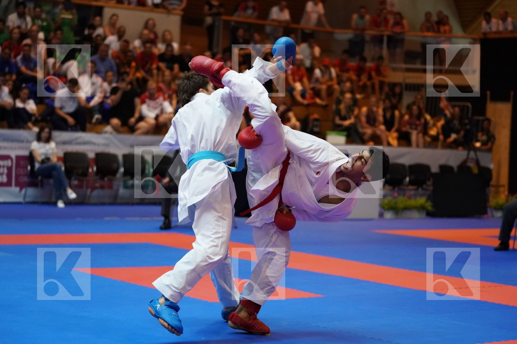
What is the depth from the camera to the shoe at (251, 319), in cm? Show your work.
Edge pixels: (229, 325), (267, 325)
Physical size across the view ~ 22.4 cm
Apparent size = 267 - 229 = 38 px
Focal length ~ 1150 px
Depth = focal length * physical size / apparent size = 1150 * 22.4 / 38 = 677.9 cm
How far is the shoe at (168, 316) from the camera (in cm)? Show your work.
Edge pixels: (148, 304), (183, 331)
Physical size across the view ~ 24.1 cm
Apparent size = sqrt((183 - 148)**2 + (331 - 304)**2) = 44 px
Depth = focal length * physical size / apparent size = 1150 * 24.1 / 44 = 629.9 cm
